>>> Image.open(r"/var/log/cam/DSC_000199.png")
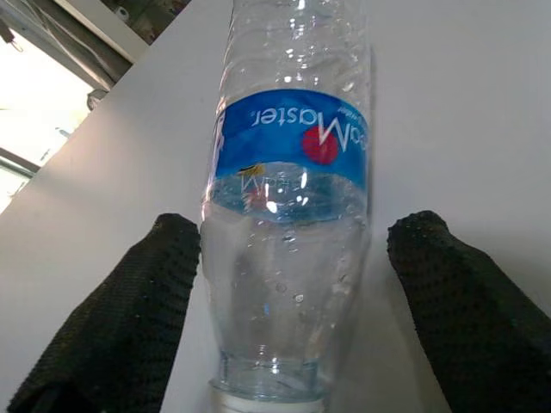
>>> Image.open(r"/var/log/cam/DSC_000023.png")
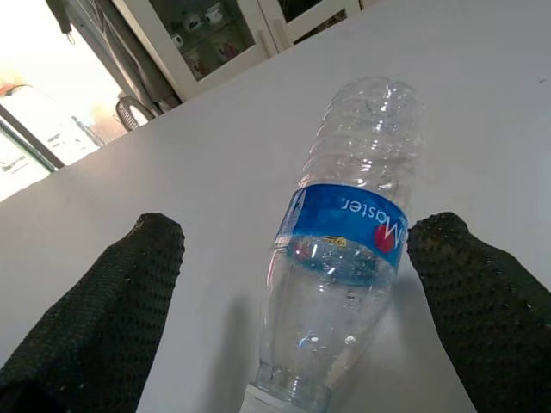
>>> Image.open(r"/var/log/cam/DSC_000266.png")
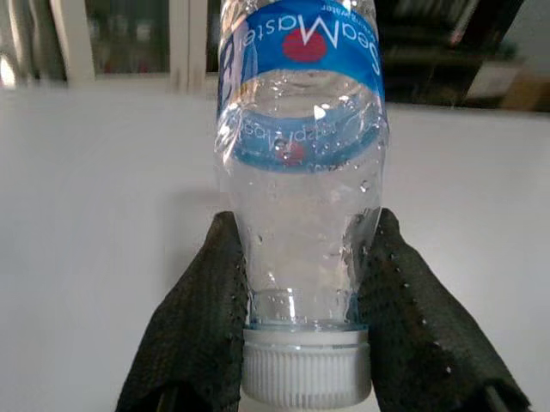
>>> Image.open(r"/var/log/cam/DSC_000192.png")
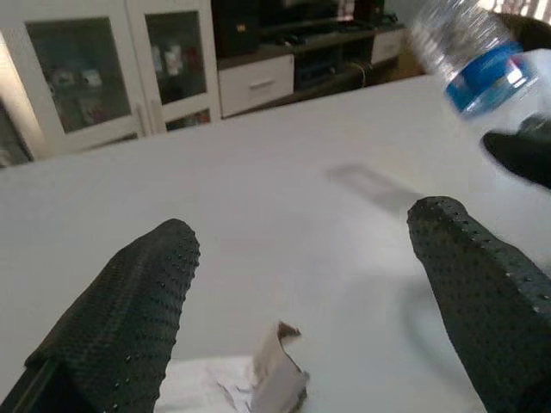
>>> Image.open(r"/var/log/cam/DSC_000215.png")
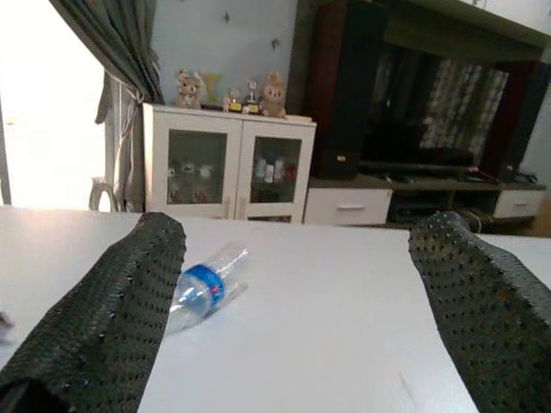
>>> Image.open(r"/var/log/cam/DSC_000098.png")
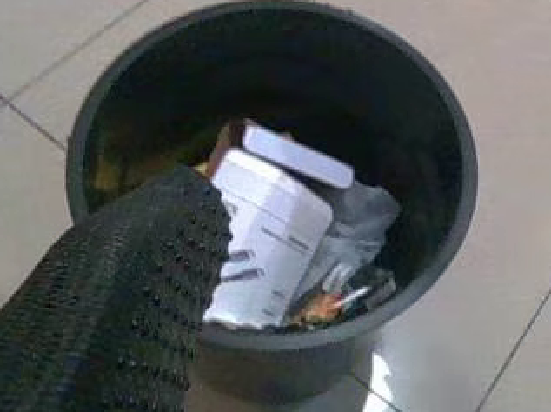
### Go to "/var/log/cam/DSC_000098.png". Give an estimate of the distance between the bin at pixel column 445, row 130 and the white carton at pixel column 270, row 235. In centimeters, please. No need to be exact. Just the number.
15

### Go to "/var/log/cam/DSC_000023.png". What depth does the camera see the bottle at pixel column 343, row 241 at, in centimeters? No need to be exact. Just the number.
12

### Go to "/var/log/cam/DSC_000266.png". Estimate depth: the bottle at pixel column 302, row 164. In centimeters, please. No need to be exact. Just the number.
9

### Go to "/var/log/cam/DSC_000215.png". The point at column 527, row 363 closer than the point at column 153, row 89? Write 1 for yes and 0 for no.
1

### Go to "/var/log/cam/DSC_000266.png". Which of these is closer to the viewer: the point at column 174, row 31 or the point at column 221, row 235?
point at column 221, row 235

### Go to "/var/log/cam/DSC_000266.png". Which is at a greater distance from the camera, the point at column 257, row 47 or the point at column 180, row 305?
point at column 257, row 47

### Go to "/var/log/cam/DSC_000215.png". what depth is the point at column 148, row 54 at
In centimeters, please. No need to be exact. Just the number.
130

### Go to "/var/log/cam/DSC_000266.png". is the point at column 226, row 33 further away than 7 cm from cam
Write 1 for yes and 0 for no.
1

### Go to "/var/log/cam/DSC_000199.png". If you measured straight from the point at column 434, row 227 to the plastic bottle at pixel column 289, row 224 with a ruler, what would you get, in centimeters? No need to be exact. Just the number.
4

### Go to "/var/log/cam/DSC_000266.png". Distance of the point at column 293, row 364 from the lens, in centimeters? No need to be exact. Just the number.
7

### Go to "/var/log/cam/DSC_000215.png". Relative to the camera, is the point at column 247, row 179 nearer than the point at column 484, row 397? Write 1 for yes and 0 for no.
0

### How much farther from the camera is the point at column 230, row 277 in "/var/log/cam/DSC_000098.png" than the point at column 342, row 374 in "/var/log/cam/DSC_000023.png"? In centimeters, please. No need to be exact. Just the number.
38

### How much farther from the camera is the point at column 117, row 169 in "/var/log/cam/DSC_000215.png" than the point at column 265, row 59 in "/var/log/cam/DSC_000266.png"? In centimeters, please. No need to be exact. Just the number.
130

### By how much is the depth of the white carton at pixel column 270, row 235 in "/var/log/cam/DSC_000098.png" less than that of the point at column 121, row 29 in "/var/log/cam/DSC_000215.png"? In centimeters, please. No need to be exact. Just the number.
73

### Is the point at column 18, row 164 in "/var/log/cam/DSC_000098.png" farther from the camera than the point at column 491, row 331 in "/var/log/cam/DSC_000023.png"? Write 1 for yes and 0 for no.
1

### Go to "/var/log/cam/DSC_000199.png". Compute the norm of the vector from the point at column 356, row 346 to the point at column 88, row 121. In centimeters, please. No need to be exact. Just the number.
41

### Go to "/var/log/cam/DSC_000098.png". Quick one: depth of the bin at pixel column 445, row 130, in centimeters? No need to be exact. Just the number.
47

